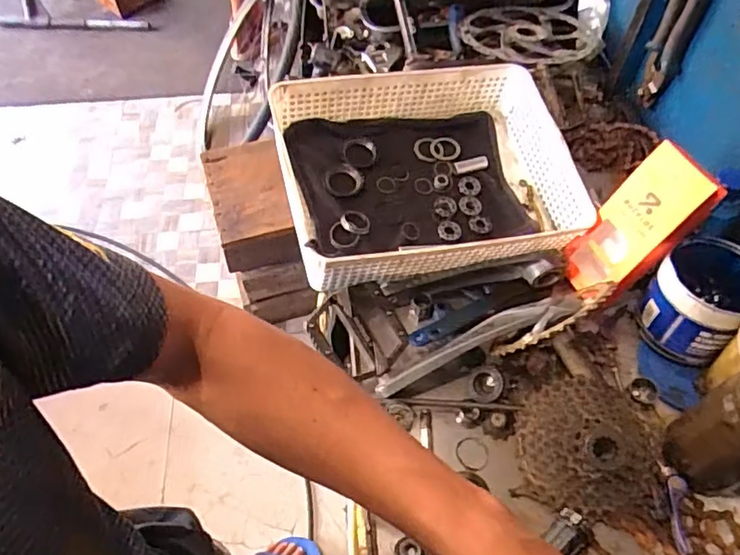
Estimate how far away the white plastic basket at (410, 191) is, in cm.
68.2
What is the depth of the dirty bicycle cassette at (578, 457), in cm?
54.5
